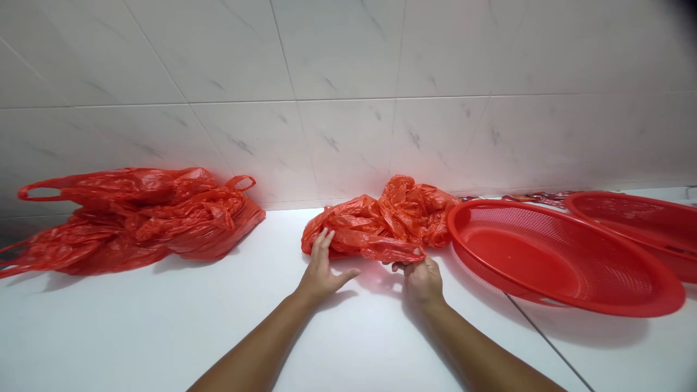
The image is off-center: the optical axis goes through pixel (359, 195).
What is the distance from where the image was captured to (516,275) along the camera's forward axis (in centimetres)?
41.3

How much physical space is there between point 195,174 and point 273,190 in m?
0.211

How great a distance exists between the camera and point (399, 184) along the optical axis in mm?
487

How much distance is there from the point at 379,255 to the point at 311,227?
0.206 m

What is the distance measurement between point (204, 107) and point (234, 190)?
288 millimetres

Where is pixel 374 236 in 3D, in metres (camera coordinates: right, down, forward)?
(0.029, 0.108, 0.341)

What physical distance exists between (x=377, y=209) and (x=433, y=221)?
162 millimetres

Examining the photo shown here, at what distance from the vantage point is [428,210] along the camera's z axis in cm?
48.7

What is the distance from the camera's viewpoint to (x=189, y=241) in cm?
40.1

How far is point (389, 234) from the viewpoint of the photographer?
412mm

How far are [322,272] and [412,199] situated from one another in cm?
33.1

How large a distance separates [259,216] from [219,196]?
0.155 meters

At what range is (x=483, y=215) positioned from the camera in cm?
54.3

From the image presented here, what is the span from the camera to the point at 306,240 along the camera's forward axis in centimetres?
41.9

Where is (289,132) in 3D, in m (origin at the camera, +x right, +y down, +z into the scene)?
(-0.192, -0.230, 0.474)

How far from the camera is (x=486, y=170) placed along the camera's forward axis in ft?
2.161

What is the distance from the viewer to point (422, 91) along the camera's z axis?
1.402ft

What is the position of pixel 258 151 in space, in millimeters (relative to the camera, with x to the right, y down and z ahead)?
(-296, -174, 506)
